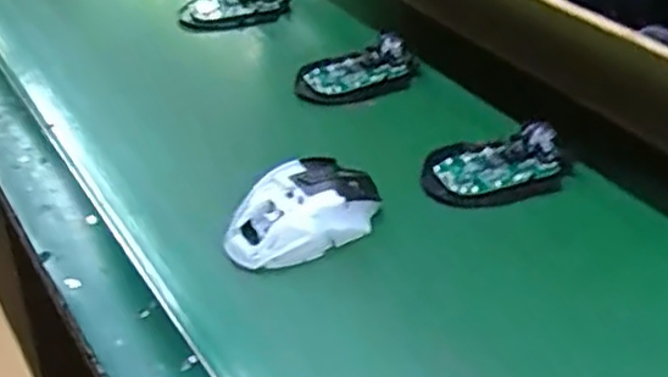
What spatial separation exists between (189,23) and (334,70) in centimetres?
20.1

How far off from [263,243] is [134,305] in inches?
3.59

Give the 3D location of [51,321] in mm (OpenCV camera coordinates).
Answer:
(-271, 127, 728)

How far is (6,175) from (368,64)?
1.052ft

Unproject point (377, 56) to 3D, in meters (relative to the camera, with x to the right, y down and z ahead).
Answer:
(0.038, -0.117, 0.698)

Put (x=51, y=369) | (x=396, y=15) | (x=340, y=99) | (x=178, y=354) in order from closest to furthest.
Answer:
(x=178, y=354), (x=340, y=99), (x=51, y=369), (x=396, y=15)

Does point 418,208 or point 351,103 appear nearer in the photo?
point 418,208

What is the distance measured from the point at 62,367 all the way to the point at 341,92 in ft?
1.24

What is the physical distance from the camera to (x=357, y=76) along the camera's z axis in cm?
68.8

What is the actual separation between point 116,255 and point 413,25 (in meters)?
0.63

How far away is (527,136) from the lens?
59.3 cm

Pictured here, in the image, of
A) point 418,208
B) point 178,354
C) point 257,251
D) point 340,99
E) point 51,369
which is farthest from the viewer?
point 51,369

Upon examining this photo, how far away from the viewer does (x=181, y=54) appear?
1035mm

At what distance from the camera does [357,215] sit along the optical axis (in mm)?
528

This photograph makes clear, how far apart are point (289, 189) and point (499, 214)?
0.516 feet

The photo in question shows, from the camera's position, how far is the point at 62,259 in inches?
20.49

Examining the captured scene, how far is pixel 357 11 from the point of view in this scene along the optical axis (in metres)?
1.04

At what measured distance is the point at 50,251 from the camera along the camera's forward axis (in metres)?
0.52

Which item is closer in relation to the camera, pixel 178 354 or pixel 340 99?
pixel 178 354

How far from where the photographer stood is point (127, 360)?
44.5cm

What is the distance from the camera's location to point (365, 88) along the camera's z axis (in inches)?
26.90

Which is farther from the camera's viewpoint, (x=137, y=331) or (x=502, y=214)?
(x=502, y=214)

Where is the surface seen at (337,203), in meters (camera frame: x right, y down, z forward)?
(0.002, 0.010, 0.519)
